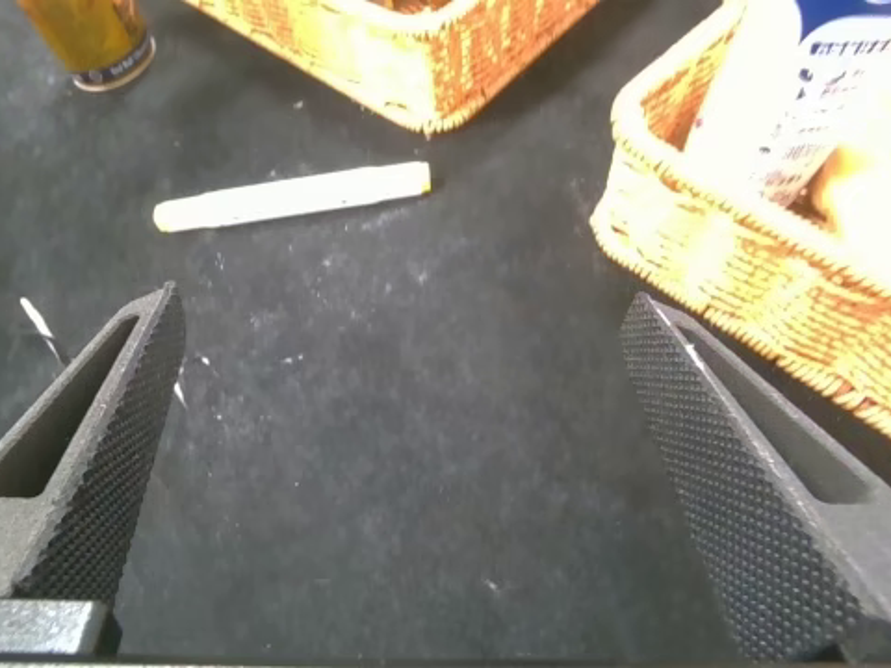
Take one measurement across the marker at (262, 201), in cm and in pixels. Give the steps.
Actual size ≈ 15.6 cm
Edges: (152, 218), (431, 176)
Size in the image = √((431 − 152)² + (218 − 176)²) = 282 px
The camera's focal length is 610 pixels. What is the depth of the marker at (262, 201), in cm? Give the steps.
Depth = focal length × actual size ÷ size in the image = 610 × 15.6 ÷ 282 = 33.7 cm
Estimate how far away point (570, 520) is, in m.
0.228
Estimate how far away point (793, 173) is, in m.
0.231
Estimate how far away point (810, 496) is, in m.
0.078
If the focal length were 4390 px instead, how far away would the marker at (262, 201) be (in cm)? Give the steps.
Depth = focal length × actual size ÷ size in the image = 4390 × 15.6 ÷ 282 = 242.9 cm
